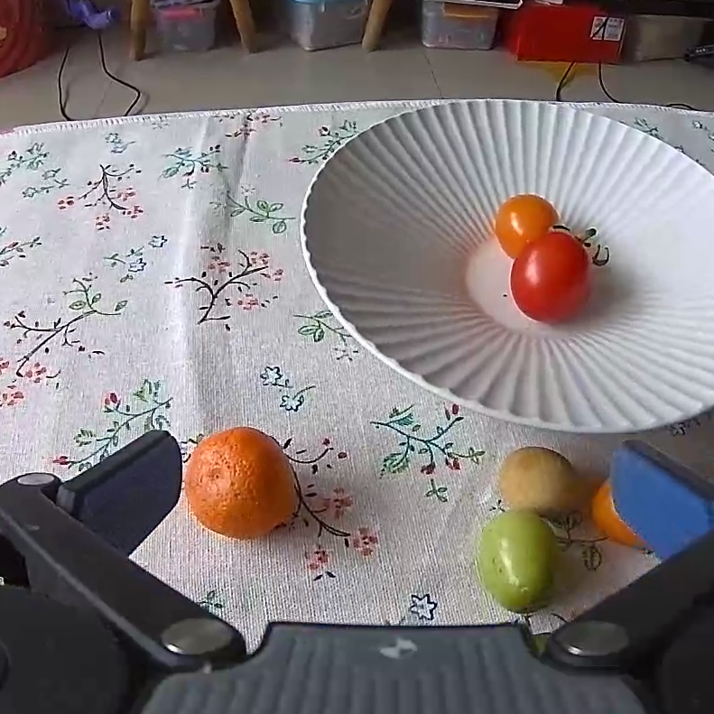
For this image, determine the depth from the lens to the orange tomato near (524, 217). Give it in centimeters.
29.7 centimeters
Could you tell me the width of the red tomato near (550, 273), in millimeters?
32 millimeters
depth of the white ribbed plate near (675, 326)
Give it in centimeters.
26.6 centimeters
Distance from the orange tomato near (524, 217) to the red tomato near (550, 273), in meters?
0.040 meters
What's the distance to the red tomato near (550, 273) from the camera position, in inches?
10.5 inches
